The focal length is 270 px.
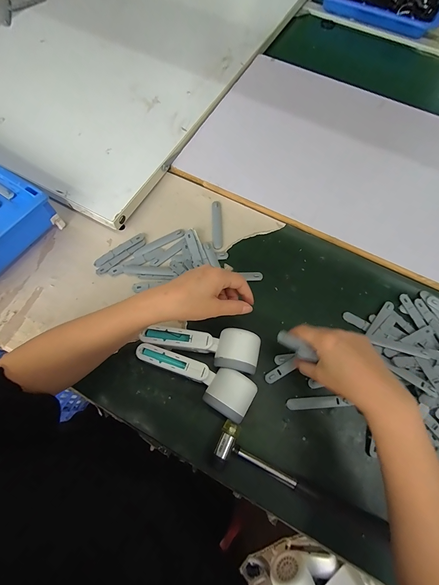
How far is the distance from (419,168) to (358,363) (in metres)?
0.552

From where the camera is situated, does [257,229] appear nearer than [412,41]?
Yes

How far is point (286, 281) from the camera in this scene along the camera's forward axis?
0.452 metres

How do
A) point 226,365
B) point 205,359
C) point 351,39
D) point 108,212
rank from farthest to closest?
point 351,39 → point 108,212 → point 205,359 → point 226,365

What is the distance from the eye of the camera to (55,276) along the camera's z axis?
17.41 inches

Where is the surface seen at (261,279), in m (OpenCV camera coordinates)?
(0.071, -0.021, 0.448)

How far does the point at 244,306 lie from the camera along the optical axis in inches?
13.48

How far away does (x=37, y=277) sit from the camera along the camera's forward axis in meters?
0.440

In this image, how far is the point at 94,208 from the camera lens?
455 millimetres

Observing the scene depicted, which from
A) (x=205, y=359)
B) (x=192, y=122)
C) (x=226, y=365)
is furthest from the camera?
(x=192, y=122)

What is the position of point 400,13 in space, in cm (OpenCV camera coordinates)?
(46.9, -72.3, 69.2)

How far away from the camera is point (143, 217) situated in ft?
1.593

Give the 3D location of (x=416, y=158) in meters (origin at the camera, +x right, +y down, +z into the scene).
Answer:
(0.435, -0.296, 0.589)

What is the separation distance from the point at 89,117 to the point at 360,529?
809 millimetres

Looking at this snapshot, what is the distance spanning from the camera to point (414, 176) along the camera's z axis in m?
0.594

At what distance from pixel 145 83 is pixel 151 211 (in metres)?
0.318

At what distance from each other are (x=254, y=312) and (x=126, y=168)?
342mm

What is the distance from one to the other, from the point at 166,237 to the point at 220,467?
0.358 meters

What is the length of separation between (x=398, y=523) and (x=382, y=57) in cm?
101.0

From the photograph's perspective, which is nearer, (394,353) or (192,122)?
(394,353)

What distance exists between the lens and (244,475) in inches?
13.93

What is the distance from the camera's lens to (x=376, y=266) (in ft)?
1.507

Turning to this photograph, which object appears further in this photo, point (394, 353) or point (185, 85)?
point (185, 85)
